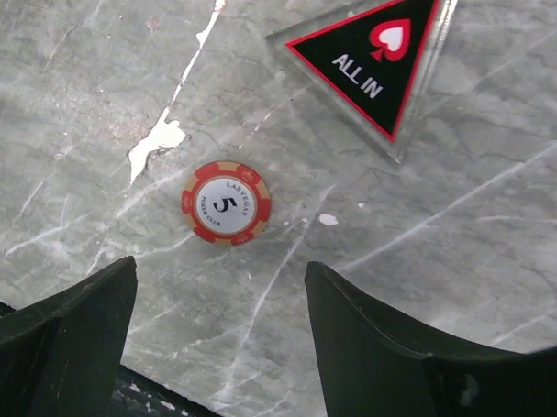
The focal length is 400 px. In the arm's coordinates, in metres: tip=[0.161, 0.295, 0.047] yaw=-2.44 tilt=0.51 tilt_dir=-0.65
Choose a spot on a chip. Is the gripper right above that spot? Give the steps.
Chip: pixel (226, 196)
Where the gripper would land: (232, 230)
Offset right in the image ≈ -0.003 m
Offset up in the image ≈ 0.017 m
Image right, in the arm's axes = (cos(yaw), sin(yaw)) = (cos(-2.44), sin(-2.44)) = (-0.764, -0.645)
Image up, in the arm's axes = (-sin(yaw), cos(yaw)) = (0.645, -0.764)
Move = offset right * image right + offset up * image up = -0.003 * (-0.764, -0.645) + 0.017 * (0.645, -0.764) = (0.013, -0.011) m
Goal = tip + move = (0.161, 0.295) + (0.013, -0.011) = (0.174, 0.284) m
Distance to move = sqrt(0.013^2 + (-0.011)^2) = 0.017 m
Lined up (within 0.02 m)? 0.017 < 0.02, so yes
